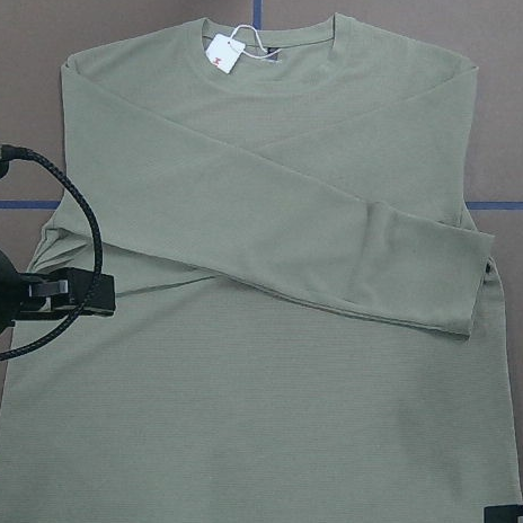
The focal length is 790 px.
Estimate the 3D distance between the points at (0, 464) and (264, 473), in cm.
26.4
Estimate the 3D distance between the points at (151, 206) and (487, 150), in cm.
39.8
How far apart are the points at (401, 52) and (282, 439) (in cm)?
50.0
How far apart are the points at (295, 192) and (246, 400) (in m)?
0.247
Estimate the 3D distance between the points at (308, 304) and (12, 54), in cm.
48.8
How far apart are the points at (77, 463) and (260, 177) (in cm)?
37.2
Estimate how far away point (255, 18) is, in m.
0.990
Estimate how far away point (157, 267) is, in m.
0.861
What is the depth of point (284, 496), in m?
0.786
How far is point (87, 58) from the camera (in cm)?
96.0
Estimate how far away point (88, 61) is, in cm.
95.8
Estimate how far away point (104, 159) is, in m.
0.907
